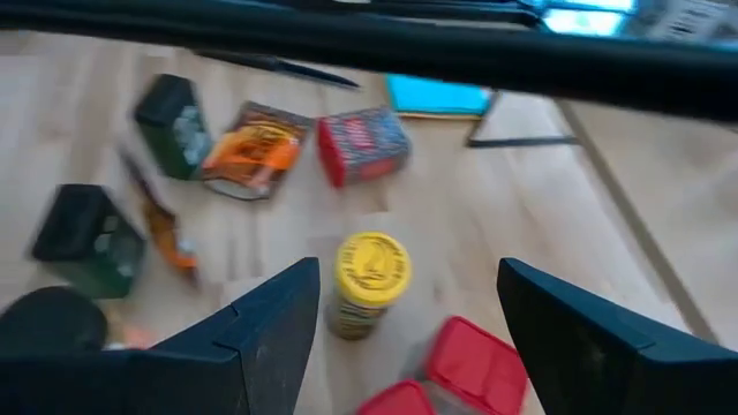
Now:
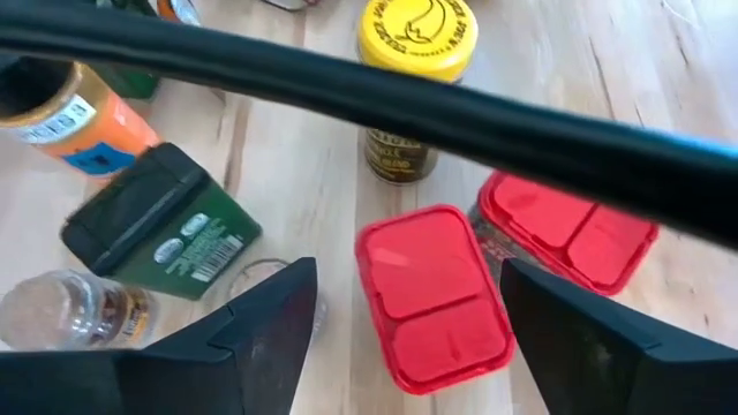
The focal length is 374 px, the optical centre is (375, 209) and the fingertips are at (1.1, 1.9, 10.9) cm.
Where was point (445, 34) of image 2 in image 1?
[389, 270]
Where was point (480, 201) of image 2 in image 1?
[425, 371]
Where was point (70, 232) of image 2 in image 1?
out of view
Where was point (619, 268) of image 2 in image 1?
[516, 401]
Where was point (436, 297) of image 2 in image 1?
out of view
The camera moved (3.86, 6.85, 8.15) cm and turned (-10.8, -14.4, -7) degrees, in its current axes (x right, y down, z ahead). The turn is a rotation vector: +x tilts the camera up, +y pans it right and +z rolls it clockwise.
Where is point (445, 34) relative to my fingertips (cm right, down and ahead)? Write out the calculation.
Same point in image 1: (389, 270)
Lens distortion: small
With the camera's turn undone = (389, 270) rotated by (10.8, 14.4, 7) degrees = (482, 207)
Parallax in y = 207 - 34 = 173 px
Pixels from centre = 207 - 209 = -2 px
Depth = (focal length · move down - pixels from centre · move ahead) / parallax = (374 · 6.85 - (-2) · 8.15) / 173 = (2561.9 - (-16.3)) / 173 = 2578.2 / 173 = 14.9 cm
Right of the camera = (x - centre x) · depth / focal length = (445 - 375) · 14.9 / 374 = 2.8 cm
Down from the camera = (y - centre y) · depth / focal length = (34 - 209) · 14.9 / 374 = -7.0 cm
From the fingertips = (right, down, depth) - fingertips = (2.8, -7.0, 14.9) - (1.1, 1.9, 10.9) = (1.7, -8.9, 4.0) cm
Between the fingers? no
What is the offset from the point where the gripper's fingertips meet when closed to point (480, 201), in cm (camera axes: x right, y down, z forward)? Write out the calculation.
Same point in image 1: (425, 371)
Lens distortion: small
With the camera's turn undone = (425, 371) rotated by (10.8, 14.4, 7) degrees = (503, 310)
Parallax in y = 310 - 201 = 109 px
Pixels from centre = 310 - 209 = 101 px
Depth = (focal length · move down - pixels from centre · move ahead) / parallax = (374 · 6.85 - 101 · 8.15) / 109 = (2561.9 - 823.15) / 109 = 1738.75 / 109 = 16.0 cm
Right of the camera = (x - centre x) · depth / focal length = (480 - 375) · 16.0 / 374 = 4.5 cm
Down from the camera = (y - centre y) · depth / focal length = (201 - 209) · 16.0 / 374 = -0.3 cm
From the fingertips = (right, down, depth) - fingertips = (4.5, -0.3, 16.0) - (1.1, 1.9, 10.9) = (3.4, -2.2, 5.1) cm
Between the fingers? no
